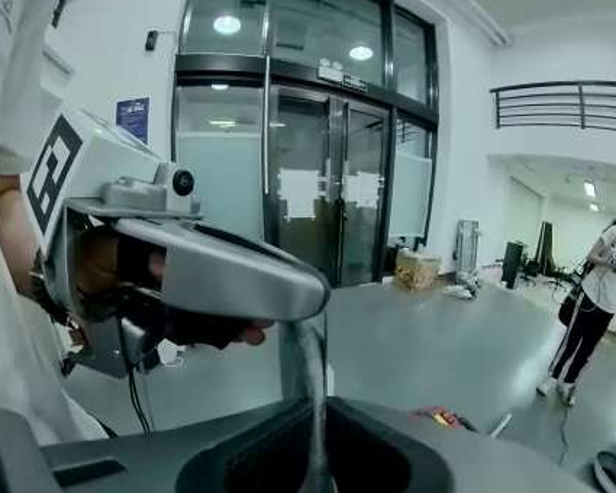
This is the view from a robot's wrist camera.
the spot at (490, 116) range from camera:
3.18 metres.
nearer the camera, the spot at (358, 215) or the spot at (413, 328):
The spot at (413, 328).
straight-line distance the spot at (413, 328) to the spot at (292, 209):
1.90 metres.
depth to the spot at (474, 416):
0.92 metres.
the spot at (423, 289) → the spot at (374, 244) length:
1.05 metres.
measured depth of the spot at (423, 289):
3.07 metres.
